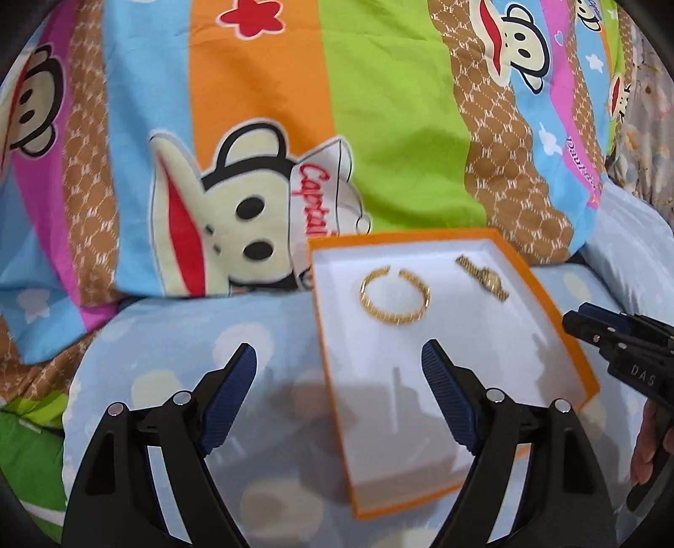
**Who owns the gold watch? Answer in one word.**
Unknown

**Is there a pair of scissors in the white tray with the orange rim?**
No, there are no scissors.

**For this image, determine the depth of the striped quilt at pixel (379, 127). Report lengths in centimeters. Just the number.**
21.4

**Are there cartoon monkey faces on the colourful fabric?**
Yes, the colourful fabric has cartoon monkey faces on it.

